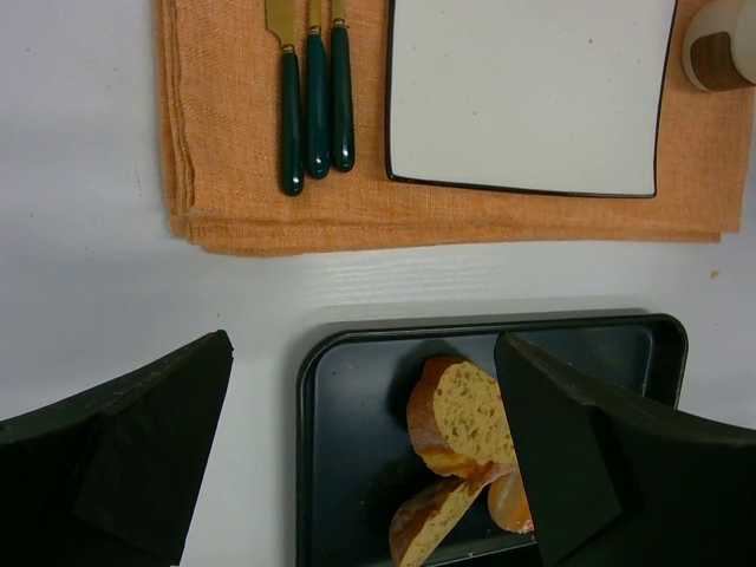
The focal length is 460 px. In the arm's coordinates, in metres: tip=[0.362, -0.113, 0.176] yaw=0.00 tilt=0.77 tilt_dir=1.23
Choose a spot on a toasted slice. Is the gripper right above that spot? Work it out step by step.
Toasted slice: pixel (457, 425)
Spot straight below the gripper: (292, 274)
Offset right in the picture ≈ 0.107 m
Offset up in the picture ≈ -0.108 m
Picture right, in the arm's axes = (cos(yaw), sin(yaw)) = (cos(0.00), sin(0.00)) = (1.000, 0.000)
Picture up, in the arm's axes = (-sin(yaw), cos(yaw)) = (0.000, 1.000)
Move = offset right * picture right + offset up * picture up = 0.107 * (1.000, 0.000) + (-0.108) * (0.000, 1.000) = (0.107, -0.108) m
Goal = tip + move = (0.362, -0.113) + (0.107, -0.108) = (0.469, -0.221) m
Distance to move = sqrt(0.107^2 + (-0.108)^2) = 0.152 m
Lined up (within 0.02 m)? 0.152 >= 0.02, so no
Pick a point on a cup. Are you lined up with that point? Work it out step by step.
Cup: pixel (721, 36)
Spot straight below the gripper: (292, 274)
Offset right in the picture ≈ 0.299 m
Offset up in the picture ≈ 0.163 m
Picture right, in the arm's axes = (cos(yaw), sin(yaw)) = (cos(0.00), sin(0.00)) = (1.000, 0.000)
Picture up, in the arm's axes = (-sin(yaw), cos(yaw)) = (0.000, 1.000)
Move = offset right * picture right + offset up * picture up = 0.299 * (1.000, 0.000) + 0.163 * (0.000, 1.000) = (0.299, 0.163) m
Goal = tip + move = (0.362, -0.113) + (0.299, 0.163) = (0.661, 0.050) m
Distance to move = sqrt(0.299^2 + 0.163^2) = 0.341 m
Lined up (within 0.02 m)? 0.341 >= 0.02, so no
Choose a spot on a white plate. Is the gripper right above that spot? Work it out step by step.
White plate: pixel (526, 95)
Spot straight below the gripper: (292, 274)
Offset right in the picture ≈ 0.158 m
Offset up in the picture ≈ 0.119 m
Picture right, in the arm's axes = (cos(yaw), sin(yaw)) = (cos(0.00), sin(0.00)) = (1.000, 0.000)
Picture up, in the arm's axes = (-sin(yaw), cos(yaw)) = (0.000, 1.000)
Move = offset right * picture right + offset up * picture up = 0.158 * (1.000, 0.000) + 0.119 * (0.000, 1.000) = (0.158, 0.119) m
Goal = tip + move = (0.362, -0.113) + (0.158, 0.119) = (0.520, 0.006) m
Distance to move = sqrt(0.158^2 + 0.119^2) = 0.198 m
Lined up (within 0.02 m)? 0.198 >= 0.02, so no
